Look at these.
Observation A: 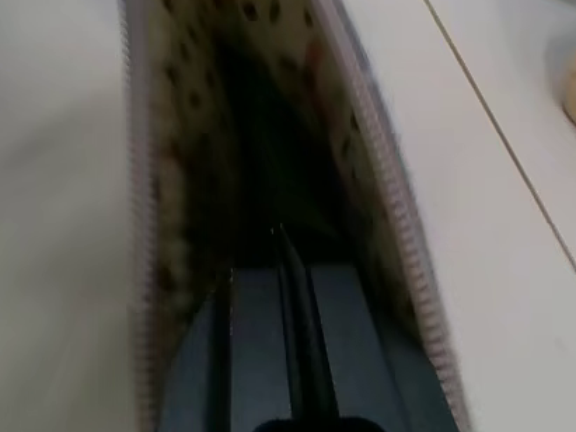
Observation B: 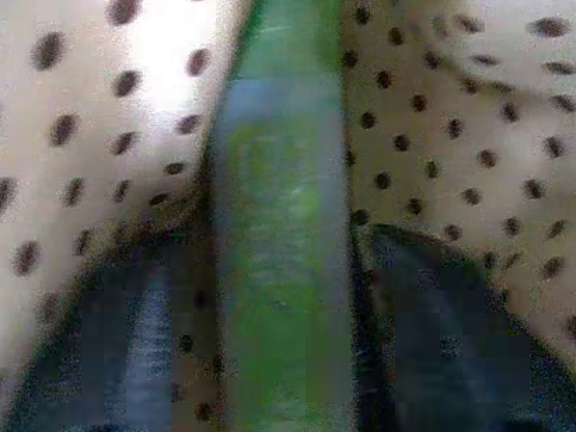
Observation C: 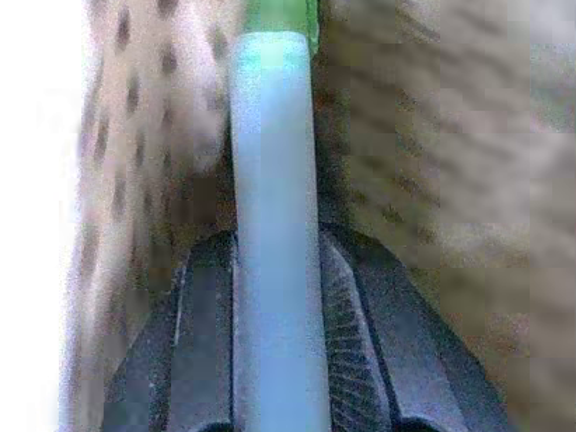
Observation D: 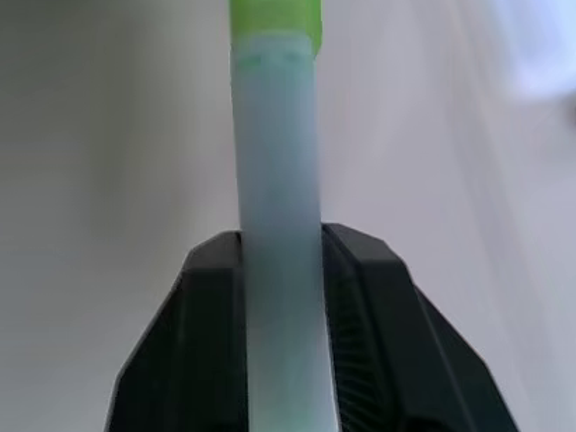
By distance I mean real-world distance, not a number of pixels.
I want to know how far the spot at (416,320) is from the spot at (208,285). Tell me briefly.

Just about 2.7 cm.

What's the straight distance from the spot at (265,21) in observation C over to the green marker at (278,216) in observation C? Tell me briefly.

approx 3.1 cm

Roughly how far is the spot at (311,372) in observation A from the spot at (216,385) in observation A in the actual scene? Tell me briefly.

About 1.1 cm.

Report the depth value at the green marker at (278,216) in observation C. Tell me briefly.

Depth: 8.8 cm.

